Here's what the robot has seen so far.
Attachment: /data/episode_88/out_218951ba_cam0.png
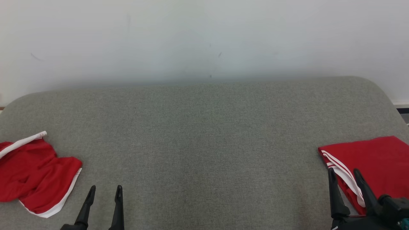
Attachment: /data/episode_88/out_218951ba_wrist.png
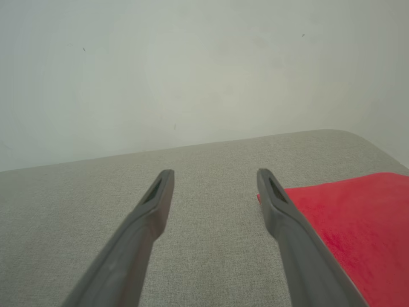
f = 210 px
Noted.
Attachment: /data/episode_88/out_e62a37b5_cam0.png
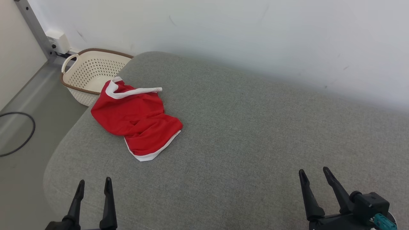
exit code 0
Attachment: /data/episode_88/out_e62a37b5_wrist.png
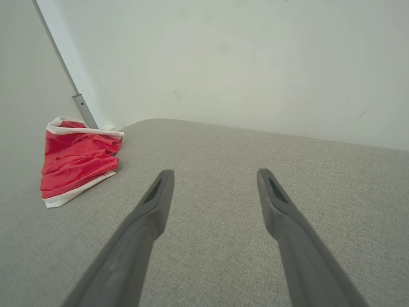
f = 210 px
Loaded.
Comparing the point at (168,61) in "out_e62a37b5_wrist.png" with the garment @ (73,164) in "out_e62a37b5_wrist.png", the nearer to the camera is the garment @ (73,164) in "out_e62a37b5_wrist.png".
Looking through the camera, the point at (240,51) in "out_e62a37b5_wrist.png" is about 51.7 cm away.
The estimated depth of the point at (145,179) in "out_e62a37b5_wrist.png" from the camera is 34.3 cm.
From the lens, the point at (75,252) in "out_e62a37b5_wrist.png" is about 26.3 cm away.
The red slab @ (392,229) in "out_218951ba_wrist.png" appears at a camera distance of 18.1 cm.
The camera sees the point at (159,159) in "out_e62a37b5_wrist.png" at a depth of 38.9 cm.
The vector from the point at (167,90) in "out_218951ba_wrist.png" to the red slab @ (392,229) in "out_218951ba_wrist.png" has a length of 53.0 cm.
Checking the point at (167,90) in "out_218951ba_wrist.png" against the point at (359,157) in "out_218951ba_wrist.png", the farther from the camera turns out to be the point at (167,90) in "out_218951ba_wrist.png".
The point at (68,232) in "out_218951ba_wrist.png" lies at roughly 28.6 cm from the camera.
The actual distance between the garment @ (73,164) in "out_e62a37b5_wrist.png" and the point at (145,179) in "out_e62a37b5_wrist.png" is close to 13.1 cm.
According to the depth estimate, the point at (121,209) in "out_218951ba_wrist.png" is 30.7 cm from the camera.
